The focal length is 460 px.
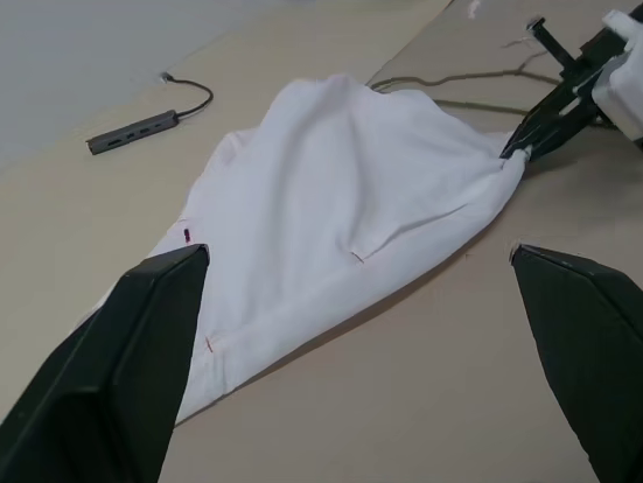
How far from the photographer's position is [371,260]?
30.8 cm

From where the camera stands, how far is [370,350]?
0.887 feet

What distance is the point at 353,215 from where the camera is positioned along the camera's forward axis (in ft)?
1.100

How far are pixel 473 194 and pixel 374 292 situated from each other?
4.19 inches

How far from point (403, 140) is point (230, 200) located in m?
0.146

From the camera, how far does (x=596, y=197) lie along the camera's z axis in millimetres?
319

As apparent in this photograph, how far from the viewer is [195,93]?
0.679m

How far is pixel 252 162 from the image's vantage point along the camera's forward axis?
0.371 m

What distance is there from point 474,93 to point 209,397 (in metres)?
0.393

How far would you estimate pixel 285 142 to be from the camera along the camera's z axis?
0.364 meters

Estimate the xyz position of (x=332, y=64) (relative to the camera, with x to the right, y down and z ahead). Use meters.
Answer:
(0.014, -0.244, 0.634)

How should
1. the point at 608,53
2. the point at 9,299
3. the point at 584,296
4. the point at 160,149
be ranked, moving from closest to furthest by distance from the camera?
the point at 584,296 → the point at 608,53 → the point at 9,299 → the point at 160,149

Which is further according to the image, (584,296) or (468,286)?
(468,286)

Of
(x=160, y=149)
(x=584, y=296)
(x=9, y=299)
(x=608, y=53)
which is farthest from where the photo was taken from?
(x=160, y=149)

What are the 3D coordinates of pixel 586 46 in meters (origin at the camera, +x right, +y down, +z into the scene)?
(0.178, -0.132, 0.309)

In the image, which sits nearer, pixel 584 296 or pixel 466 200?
pixel 584 296

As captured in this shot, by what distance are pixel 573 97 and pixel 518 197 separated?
76 millimetres

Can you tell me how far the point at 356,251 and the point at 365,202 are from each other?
0.046 meters

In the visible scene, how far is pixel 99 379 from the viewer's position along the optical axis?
0.196 feet

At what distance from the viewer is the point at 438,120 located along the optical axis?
38.1 centimetres

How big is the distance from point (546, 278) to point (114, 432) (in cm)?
8.1

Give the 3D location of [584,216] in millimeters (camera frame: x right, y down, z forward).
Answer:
(175, -17, 309)
